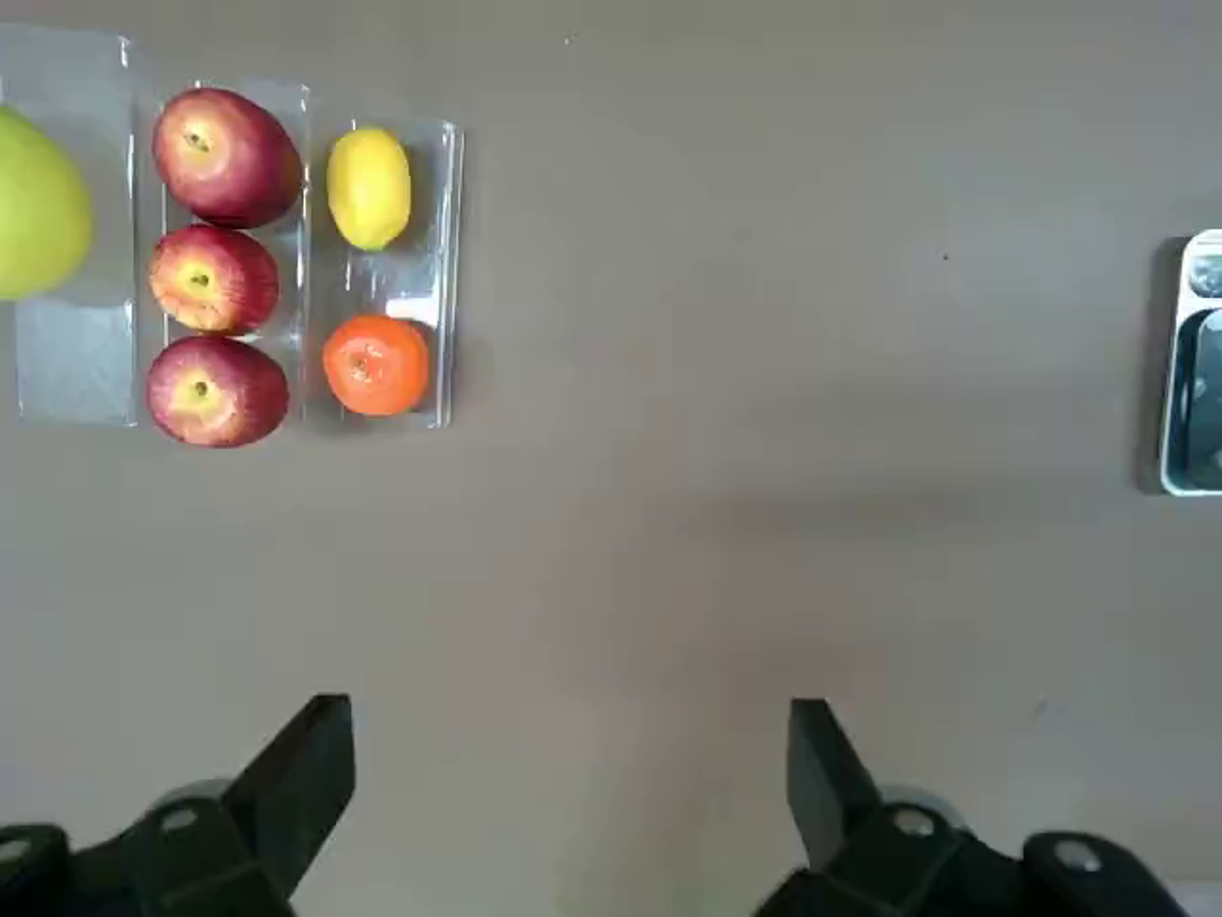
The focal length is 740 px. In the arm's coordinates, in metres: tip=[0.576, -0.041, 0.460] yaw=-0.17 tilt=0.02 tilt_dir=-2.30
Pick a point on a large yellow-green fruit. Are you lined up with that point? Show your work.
Large yellow-green fruit: pixel (44, 195)
Going straight down, the gripper lands at: (620, 449)
Offset right in the picture ≈ -0.306 m
Offset up in the picture ≈ 0.162 m
Picture right, in the arm's axes = (cos(yaw), sin(yaw)) = (cos(-0.17), sin(-0.17)) = (0.986, -0.169)
Picture up, in the arm's axes = (-sin(yaw), cos(yaw)) = (0.169, 0.986)
Move = offset right × picture right + offset up × picture up = -0.306 × (0.986, -0.169) + 0.162 × (0.169, 0.986) = (-0.274, 0.211) m
Goal = tip + move = (0.576, -0.041) + (-0.274, 0.211) = (0.302, 0.170) m
Length of the move = √((-0.274)² + 0.211²) = 0.346 m
Lined up (within 0.02 m)? 0.346 ≥ 0.02, so no
